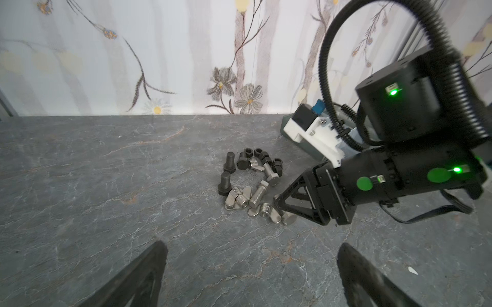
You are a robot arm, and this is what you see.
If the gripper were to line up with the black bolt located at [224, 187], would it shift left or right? left
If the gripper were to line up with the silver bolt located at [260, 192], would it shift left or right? right
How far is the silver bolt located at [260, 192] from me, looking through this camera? approximately 12.0 in
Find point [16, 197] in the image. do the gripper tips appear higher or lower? lower
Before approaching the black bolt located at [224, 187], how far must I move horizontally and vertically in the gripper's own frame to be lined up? left: 1.8 in, down: 4.0 in
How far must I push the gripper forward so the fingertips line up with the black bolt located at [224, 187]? approximately 7.2 in
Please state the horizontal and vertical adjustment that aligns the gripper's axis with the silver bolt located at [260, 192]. right: 0.7 in, down: 4.3 in
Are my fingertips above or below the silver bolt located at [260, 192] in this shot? below
